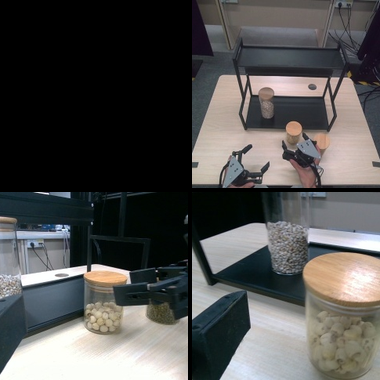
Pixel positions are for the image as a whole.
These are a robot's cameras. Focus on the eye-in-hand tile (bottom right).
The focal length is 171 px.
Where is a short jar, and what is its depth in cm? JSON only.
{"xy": [352, 313], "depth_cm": 11.1}
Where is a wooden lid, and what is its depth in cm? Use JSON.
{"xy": [352, 277], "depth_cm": 13.0}
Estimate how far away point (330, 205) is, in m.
1.683
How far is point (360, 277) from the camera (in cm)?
13.0
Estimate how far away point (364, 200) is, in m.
1.557
